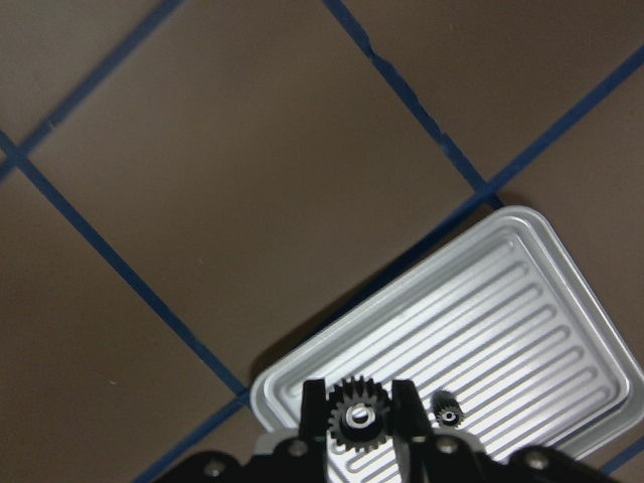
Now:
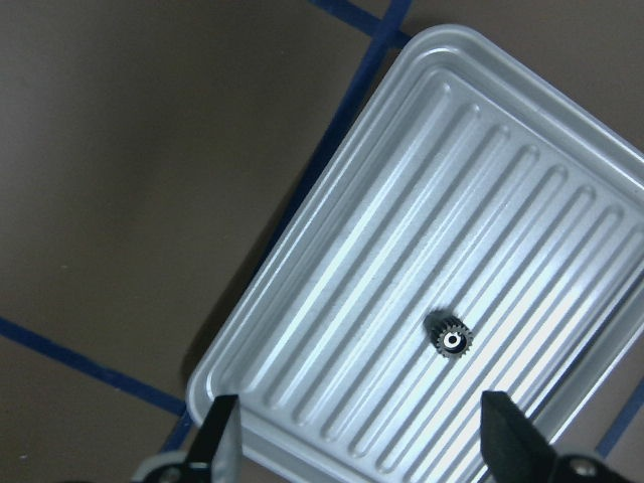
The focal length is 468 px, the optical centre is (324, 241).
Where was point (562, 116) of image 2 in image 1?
[581, 295]
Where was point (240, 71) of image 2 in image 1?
[379, 182]
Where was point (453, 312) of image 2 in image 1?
[456, 397]
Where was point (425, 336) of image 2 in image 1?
[430, 406]
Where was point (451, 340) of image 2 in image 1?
[448, 416]
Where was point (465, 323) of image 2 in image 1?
[461, 408]
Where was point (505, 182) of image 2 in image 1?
[526, 323]
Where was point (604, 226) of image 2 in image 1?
[581, 378]
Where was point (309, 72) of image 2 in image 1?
[424, 200]
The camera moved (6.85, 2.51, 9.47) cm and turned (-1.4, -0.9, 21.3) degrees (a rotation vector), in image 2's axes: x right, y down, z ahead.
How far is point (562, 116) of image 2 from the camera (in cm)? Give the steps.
Match in image 1: (581, 295)
Lens distortion: small
Without the rotation = (581, 295) rotated by (1.4, 0.9, -21.3) degrees = (590, 185)
Parallax in y = 185 - 116 = 69 px
Pixels from centre = 185 - 241 = -56 px
Depth = (focal length · move down - pixels from centre · move ahead) / parallax = (468 · 2.51 - (-56) · 9.47) / 69 = (1174.68 - (-530.32)) / 69 = 1705 / 69 = 24.7 cm
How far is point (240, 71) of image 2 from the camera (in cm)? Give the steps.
Match in image 1: (379, 182)
Lens distortion: small
Without the rotation = (379, 182) rotated by (1.4, 0.9, -21.3) degrees = (359, 153)
Parallax in x = 359 - 240 = 119 px
Pixels from centre = 359 - 324 = 35 px
Depth = (focal length · move right - pixels from centre · move ahead) / parallax = (468 · 6.85 - 35 · 9.47) / 119 = (3205.8 - 331.45) / 119 = 2874.35 / 119 = 24.2 cm
